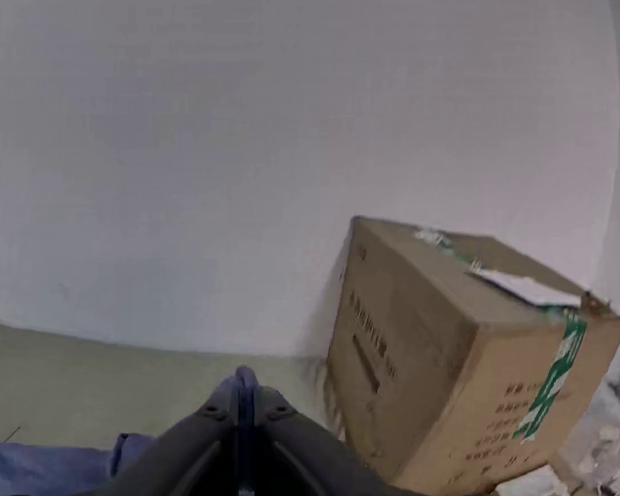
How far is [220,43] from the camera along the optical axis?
2.375ft

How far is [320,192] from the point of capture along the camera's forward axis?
2.954ft

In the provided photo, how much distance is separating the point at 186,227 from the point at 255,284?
10.44 inches

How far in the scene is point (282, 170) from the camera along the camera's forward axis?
86.2 cm

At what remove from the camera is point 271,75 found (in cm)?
77.5

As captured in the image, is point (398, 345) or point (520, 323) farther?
point (398, 345)

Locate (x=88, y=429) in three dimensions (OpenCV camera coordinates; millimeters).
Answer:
(-519, 450, 570)

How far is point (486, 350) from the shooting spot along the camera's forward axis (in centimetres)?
41.2

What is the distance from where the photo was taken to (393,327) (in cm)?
65.3

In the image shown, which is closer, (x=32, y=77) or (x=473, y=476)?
(x=473, y=476)

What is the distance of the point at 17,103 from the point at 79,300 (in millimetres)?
690

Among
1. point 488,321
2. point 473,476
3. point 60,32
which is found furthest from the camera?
point 60,32

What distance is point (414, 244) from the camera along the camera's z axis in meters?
0.778

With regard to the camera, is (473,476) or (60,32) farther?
(60,32)

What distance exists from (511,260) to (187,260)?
0.944 meters

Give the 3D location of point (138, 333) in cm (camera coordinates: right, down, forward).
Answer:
(-56.0, 28.8, 93.5)

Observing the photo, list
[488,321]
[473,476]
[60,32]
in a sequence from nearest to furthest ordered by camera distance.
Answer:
[488,321] → [473,476] → [60,32]

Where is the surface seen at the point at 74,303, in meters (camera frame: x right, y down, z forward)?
(-0.780, 0.187, 0.864)

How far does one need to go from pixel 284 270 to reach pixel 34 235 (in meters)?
0.826

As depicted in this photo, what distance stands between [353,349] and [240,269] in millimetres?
398

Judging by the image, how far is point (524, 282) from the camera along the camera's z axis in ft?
1.993

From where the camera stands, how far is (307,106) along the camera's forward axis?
0.817 metres

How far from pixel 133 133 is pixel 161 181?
162 mm
